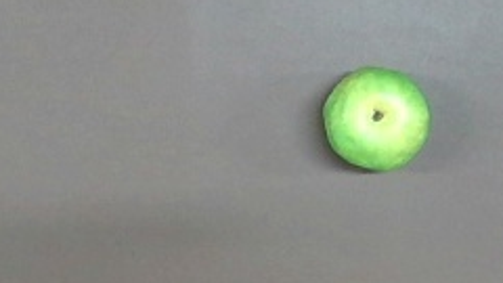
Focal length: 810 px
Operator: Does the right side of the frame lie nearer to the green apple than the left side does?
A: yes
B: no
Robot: A
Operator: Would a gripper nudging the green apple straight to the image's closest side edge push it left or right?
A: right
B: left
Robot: A
